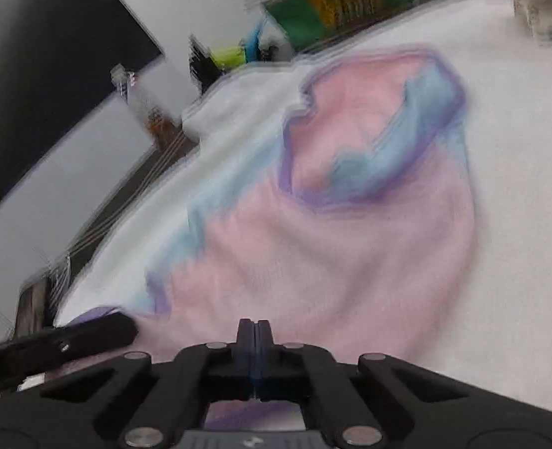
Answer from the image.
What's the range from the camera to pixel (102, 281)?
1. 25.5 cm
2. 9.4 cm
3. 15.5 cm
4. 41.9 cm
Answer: 4. 41.9 cm
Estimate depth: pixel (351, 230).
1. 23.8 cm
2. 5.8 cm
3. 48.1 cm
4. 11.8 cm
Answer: 1. 23.8 cm
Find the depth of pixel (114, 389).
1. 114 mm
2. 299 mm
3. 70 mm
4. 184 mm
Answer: 3. 70 mm
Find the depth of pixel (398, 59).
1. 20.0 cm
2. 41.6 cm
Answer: 2. 41.6 cm
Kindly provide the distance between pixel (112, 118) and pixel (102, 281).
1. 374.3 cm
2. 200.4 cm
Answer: 2. 200.4 cm
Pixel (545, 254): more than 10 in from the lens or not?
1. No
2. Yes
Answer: 1. No
